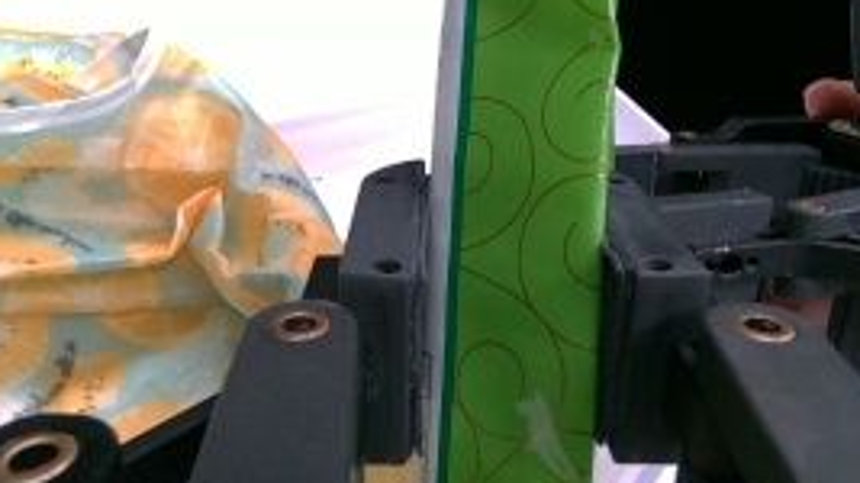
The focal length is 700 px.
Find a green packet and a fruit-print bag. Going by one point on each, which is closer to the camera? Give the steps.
Green packet: at (529, 30), depth ≈ 8.4 cm
Fruit-print bag: at (43, 204), depth ≈ 21.6 cm
Compare the depths: 8.4 < 21.6
Closer to the camera: green packet
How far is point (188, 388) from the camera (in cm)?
23.4
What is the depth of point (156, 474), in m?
0.067
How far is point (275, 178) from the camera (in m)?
0.237
